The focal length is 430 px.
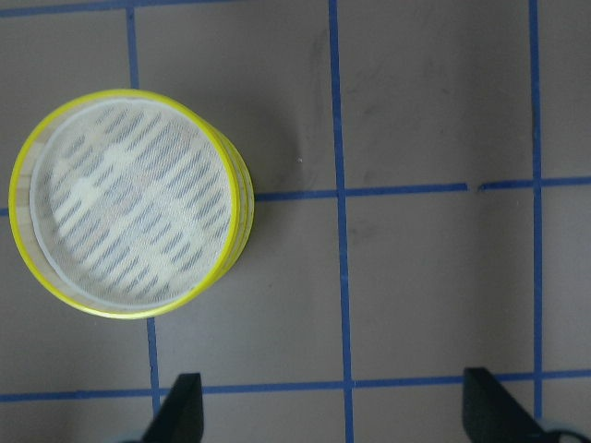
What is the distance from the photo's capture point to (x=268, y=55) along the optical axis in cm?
50.7

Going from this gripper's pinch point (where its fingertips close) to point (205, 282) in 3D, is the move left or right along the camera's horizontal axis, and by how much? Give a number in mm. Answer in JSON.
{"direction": "left", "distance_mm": 100}

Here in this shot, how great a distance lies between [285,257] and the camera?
0.526 m

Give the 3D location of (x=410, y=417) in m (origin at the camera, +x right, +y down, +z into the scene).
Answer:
(0.139, 0.252, 0.540)

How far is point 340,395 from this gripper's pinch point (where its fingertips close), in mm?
415

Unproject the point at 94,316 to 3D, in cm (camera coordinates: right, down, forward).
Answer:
(-25.9, 12.3, 53.6)

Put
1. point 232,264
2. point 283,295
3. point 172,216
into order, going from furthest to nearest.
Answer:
point 283,295 > point 232,264 > point 172,216

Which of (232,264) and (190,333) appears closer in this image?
(232,264)

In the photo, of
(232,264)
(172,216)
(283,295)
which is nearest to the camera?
(172,216)

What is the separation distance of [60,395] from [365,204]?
1.505 feet

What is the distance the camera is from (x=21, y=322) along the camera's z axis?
53.8cm

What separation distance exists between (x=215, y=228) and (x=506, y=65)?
1.271 feet

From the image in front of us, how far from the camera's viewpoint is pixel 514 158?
20.16 inches

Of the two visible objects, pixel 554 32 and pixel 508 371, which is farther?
pixel 508 371

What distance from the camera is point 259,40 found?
0.506 metres

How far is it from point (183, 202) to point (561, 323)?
476mm

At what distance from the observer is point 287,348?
535 millimetres

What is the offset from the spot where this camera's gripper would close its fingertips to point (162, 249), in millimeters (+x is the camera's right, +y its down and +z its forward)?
(-152, -28, 279)

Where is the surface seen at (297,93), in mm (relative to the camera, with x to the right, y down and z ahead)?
(-4, -150, 510)

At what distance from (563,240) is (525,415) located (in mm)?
483

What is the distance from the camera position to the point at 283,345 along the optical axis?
535 millimetres

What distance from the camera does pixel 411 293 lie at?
52.7 cm

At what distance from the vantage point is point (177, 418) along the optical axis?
116mm

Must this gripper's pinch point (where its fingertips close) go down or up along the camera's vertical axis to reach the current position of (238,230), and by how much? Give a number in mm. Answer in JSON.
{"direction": "up", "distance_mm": 49}

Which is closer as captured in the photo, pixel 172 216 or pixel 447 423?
pixel 172 216

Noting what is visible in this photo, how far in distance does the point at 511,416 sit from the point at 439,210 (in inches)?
16.73

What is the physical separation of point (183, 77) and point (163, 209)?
176mm
